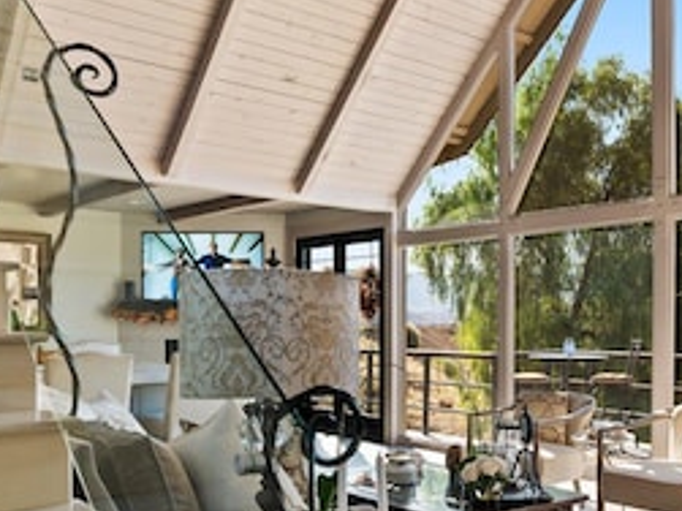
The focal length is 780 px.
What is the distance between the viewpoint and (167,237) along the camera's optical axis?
1982 millimetres

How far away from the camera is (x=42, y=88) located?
7.74ft

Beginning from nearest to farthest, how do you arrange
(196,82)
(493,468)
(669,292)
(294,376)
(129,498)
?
1. (129,498)
2. (294,376)
3. (493,468)
4. (669,292)
5. (196,82)

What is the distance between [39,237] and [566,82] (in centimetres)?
498

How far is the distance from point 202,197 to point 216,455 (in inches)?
266

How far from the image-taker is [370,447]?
740 centimetres

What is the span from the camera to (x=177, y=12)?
5927 mm

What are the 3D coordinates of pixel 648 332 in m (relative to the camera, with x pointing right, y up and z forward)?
(2.27, -0.56, 5.44)

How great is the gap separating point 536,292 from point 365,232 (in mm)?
2599

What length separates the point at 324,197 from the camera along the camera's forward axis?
7.48 meters

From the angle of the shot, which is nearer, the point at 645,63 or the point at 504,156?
the point at 645,63

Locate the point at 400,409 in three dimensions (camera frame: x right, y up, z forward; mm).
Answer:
(647, -1622, 8233)

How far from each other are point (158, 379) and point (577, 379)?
469cm

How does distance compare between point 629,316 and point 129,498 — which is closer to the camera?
point 129,498

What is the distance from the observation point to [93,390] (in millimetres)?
2119

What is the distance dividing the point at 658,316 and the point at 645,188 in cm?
99

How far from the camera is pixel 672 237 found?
530 cm

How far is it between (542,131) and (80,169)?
16.4 ft

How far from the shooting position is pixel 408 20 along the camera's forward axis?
648 centimetres

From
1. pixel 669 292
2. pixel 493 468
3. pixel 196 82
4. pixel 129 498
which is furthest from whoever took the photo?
pixel 196 82

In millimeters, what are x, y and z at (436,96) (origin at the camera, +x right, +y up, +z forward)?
(890, 1418, 7165)

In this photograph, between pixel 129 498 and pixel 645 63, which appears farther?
pixel 645 63

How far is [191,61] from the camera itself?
245 inches
